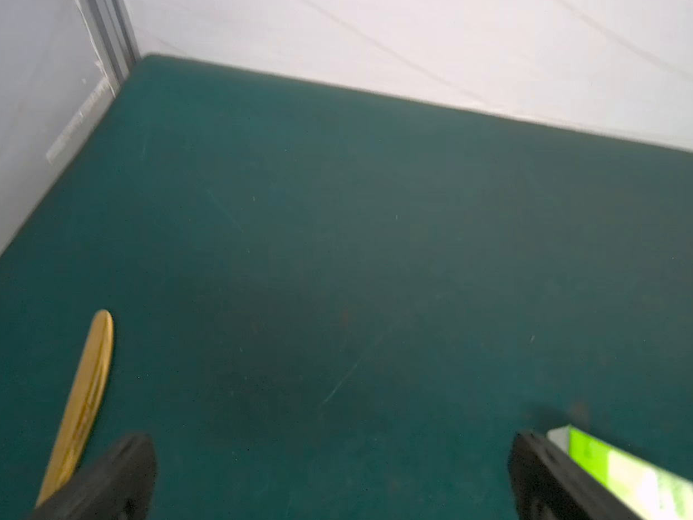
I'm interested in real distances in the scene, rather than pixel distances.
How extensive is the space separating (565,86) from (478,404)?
32.6cm

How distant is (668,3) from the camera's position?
1.074ft

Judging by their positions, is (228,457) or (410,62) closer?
(228,457)

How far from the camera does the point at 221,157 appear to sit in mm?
331

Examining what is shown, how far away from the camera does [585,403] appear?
247 mm

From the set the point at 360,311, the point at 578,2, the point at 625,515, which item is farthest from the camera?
the point at 578,2

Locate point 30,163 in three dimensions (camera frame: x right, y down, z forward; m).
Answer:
(-0.284, -0.082, 0.324)

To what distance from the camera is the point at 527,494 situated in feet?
0.30

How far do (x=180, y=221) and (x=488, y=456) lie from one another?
259mm

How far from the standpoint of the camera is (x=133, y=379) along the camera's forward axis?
222 millimetres

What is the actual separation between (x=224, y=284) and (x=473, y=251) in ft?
0.64

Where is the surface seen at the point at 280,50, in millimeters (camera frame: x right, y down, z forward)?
(-72, -214, 397)

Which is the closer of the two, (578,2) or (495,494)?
(495,494)

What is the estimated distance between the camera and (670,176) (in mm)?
389

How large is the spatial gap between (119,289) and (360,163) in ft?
0.72

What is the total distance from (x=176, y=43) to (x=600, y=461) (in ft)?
1.65

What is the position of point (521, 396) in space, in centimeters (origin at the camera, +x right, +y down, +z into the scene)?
(11.1, 8.1, 24.5)

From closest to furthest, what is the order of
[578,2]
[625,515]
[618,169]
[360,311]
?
[625,515]
[360,311]
[578,2]
[618,169]

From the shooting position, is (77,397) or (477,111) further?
(477,111)

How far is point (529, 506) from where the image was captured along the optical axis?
0.303 ft

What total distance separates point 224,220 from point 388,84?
0.24 metres

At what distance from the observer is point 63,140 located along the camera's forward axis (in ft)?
1.16

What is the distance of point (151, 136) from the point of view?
0.34 metres
